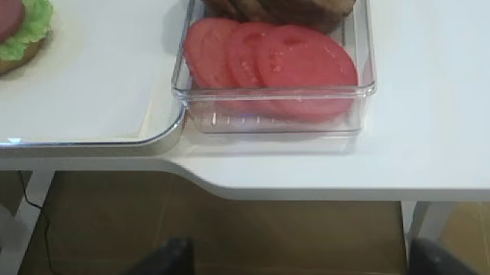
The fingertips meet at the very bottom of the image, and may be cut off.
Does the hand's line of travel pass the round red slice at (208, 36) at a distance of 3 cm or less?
No.

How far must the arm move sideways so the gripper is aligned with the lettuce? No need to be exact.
Left: 21 cm.

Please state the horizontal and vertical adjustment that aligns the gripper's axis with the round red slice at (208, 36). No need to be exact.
Left: 6 cm; up: 4 cm.

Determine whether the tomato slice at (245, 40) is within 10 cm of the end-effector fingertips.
No.

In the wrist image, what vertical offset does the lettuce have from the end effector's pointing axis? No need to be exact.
Up: 5 cm.

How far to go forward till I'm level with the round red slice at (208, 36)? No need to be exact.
24 cm.

